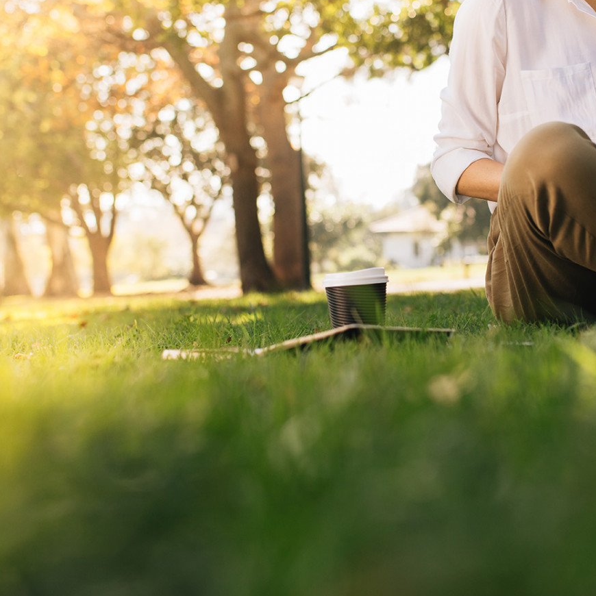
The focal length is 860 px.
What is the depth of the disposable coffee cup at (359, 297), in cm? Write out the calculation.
Endpoints: (322, 282), (387, 282)
Actual size ≈ 27.3 cm
Apparent size = 387 - 322 = 65 px
Distance = focal length · actual size / apparent size = 860 · 27.3 / 65 = 361.2 cm
